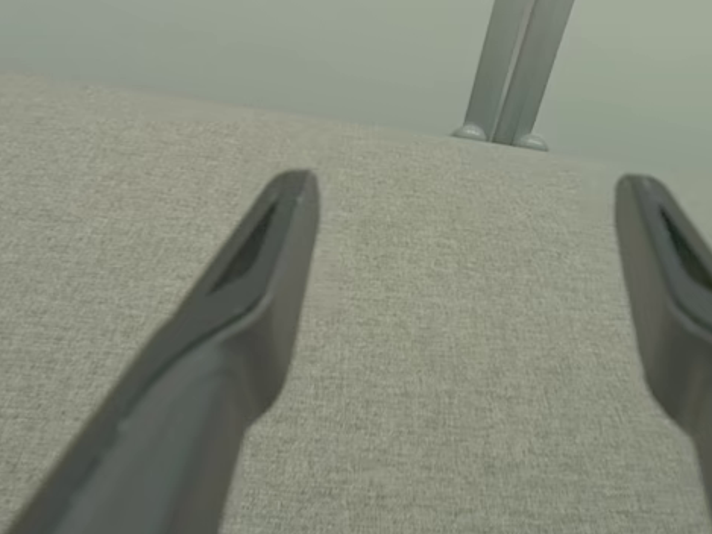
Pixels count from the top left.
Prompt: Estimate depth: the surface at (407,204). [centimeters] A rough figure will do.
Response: 37 centimeters

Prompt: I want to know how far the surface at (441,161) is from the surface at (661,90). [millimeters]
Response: 434 millimeters

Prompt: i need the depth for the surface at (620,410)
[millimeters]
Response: 280 millimeters

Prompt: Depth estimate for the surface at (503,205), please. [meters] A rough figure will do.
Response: 0.39 meters

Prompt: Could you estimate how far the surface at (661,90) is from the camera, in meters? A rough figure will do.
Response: 0.74 meters

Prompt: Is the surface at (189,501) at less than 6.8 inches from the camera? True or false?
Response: True

